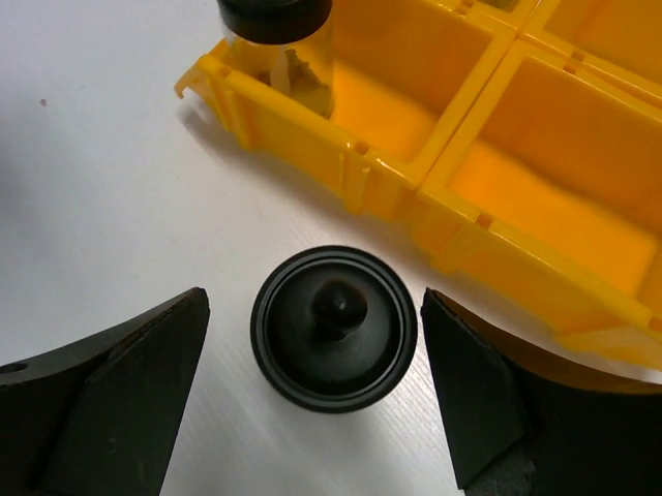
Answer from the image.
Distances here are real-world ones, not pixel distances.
Euclidean the spot at pixel column 604, row 268–the spot at pixel column 362, row 184: 7 inches.
sensor-to-spot at pixel column 441, row 252 distance: 10 inches.
camera range to the spot at pixel column 604, row 268: 11 inches.
farther from viewpoint the spot at pixel column 420, row 207 vs the spot at pixel column 84, row 371: The spot at pixel column 420, row 207.
dist the spot at pixel column 84, row 371 to the spot at pixel column 390, row 224: 9 inches.
